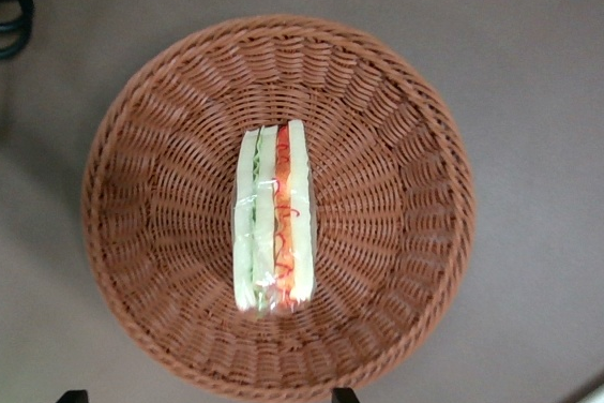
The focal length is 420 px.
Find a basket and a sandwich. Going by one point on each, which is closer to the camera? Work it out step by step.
Basket: pixel (155, 209), depth: about 35.4 cm
Sandwich: pixel (272, 220), depth: about 27.0 cm
Depths: 27.0 < 35.4
Closer: sandwich
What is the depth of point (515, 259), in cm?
36.2
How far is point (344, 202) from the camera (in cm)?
33.8
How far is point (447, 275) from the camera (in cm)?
30.6
